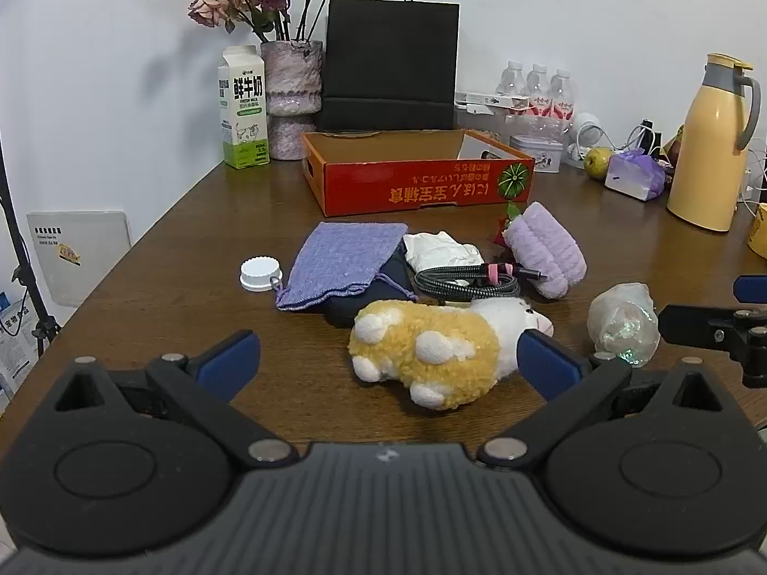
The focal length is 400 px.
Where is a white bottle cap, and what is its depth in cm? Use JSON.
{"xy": [260, 274], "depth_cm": 35.9}
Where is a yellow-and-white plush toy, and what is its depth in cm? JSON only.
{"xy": [449, 354], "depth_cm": 21.1}
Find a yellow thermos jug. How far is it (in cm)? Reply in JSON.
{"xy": [719, 122], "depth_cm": 49.7}
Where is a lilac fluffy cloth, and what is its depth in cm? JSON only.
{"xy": [539, 242], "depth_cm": 36.4}
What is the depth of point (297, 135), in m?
0.769
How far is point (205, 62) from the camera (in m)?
0.789
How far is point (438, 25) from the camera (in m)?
0.694
